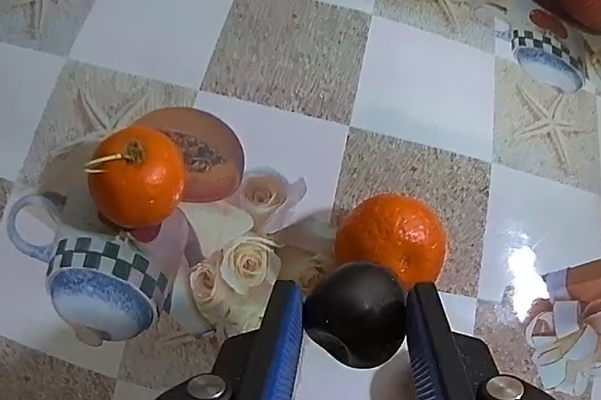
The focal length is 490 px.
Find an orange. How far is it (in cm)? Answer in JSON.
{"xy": [393, 246], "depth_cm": 16.2}
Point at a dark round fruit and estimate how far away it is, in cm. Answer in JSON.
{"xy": [357, 326], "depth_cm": 12.0}
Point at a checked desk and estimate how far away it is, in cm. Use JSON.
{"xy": [293, 34], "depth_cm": 22.3}
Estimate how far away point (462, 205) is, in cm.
21.0
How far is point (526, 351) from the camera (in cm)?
19.2
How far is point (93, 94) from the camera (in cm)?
19.3
